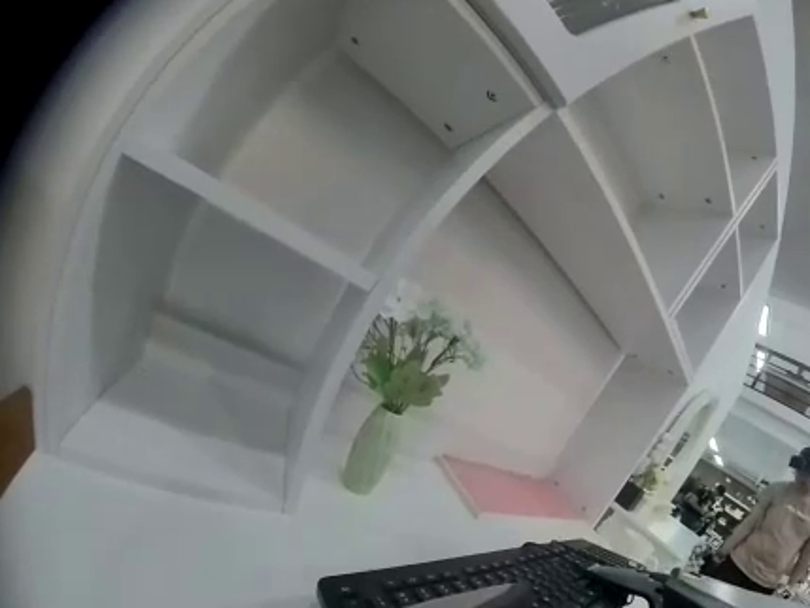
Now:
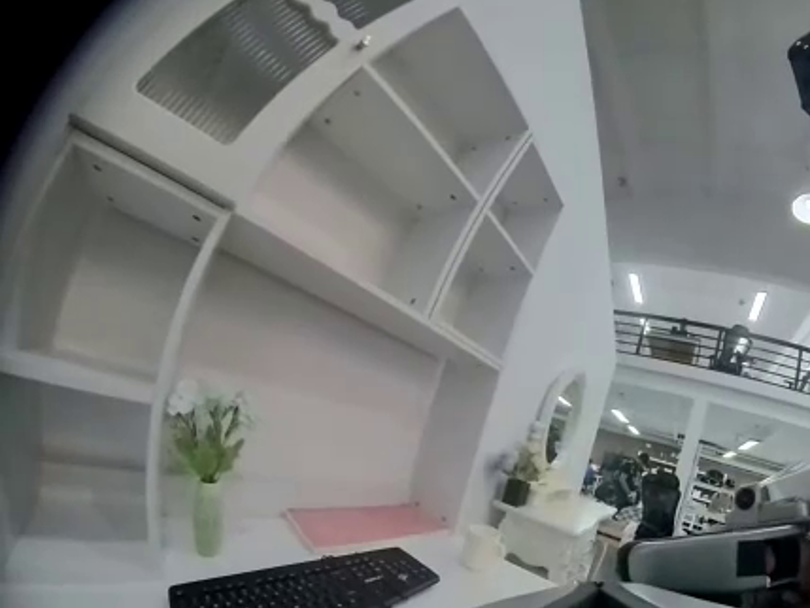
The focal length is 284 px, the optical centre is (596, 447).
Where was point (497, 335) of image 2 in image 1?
[696, 348]
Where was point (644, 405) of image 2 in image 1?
[742, 440]
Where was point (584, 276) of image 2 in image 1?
[746, 303]
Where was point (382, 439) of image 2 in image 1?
[550, 411]
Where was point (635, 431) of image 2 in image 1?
[719, 462]
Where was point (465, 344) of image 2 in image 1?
[679, 351]
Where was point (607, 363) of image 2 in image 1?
[734, 393]
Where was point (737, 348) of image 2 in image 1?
out of view
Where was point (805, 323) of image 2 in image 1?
out of view
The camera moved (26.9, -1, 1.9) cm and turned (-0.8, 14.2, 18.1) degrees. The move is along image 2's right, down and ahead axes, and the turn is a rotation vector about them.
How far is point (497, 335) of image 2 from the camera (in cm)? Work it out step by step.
In image 1: (696, 348)
Lens distortion: too large to triangulate
Depth ≈ 77.5 cm
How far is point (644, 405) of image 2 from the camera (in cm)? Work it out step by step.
In image 1: (742, 440)
Lens distortion: too large to triangulate
Depth ≈ 443.7 cm
